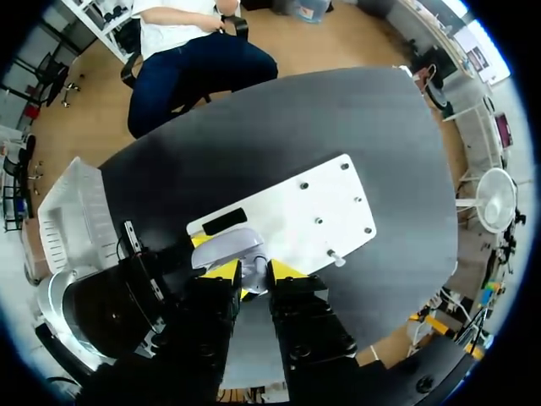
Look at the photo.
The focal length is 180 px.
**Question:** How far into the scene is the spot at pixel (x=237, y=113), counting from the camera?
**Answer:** Maybe 0.282 m.

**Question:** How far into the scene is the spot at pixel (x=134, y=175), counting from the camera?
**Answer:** Maybe 0.279 m.

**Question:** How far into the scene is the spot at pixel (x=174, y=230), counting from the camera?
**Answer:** Maybe 0.278 m.

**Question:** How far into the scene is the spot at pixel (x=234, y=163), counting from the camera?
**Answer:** Maybe 0.281 m.

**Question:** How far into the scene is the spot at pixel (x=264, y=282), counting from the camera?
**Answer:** Maybe 0.121 m.

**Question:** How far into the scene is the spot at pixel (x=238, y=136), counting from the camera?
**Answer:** Maybe 0.282 m.

